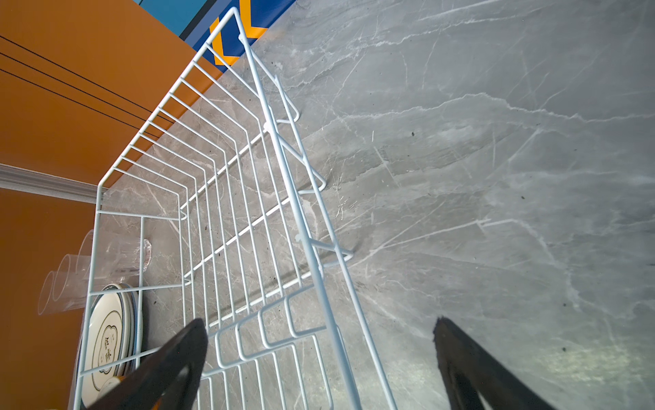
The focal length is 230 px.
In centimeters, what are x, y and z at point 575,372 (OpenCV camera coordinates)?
(15.4, 9.7, 13.8)

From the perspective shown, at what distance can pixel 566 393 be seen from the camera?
5.43 inches

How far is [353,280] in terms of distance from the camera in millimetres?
223

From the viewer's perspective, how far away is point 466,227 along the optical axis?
18.4cm

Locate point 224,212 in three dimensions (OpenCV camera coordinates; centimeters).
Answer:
(-14.7, 2.0, 35.8)

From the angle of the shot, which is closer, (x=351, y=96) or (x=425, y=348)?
(x=425, y=348)

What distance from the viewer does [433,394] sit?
0.172 metres

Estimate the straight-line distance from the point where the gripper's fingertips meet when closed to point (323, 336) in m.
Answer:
0.155

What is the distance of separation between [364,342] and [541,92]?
0.782ft

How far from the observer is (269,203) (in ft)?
1.014

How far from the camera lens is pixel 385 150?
0.775ft

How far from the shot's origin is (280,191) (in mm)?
302

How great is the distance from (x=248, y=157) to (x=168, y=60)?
0.990 feet

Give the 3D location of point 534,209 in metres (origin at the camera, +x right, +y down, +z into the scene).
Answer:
(0.154, 0.007, 0.164)

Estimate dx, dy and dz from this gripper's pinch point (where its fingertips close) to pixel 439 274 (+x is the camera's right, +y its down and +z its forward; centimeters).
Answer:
(9.8, 0.7, 9.2)

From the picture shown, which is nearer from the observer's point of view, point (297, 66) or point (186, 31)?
point (297, 66)

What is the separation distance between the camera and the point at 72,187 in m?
0.697

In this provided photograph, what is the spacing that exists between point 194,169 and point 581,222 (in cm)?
50.9

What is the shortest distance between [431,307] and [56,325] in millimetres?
884

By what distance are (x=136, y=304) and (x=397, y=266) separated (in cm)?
46.0

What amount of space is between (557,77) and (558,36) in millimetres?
34

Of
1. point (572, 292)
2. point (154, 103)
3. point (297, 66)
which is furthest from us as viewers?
point (154, 103)

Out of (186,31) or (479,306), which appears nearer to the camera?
(479,306)

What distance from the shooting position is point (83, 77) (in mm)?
458

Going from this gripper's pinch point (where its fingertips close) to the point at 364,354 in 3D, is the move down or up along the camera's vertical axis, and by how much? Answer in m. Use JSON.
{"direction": "down", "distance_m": 0.079}

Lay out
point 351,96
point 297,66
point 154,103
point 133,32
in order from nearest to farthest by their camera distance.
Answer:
point 351,96 → point 297,66 → point 133,32 → point 154,103

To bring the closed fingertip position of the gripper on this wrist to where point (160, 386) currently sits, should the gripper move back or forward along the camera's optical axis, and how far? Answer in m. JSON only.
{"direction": "back", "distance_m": 0.026}
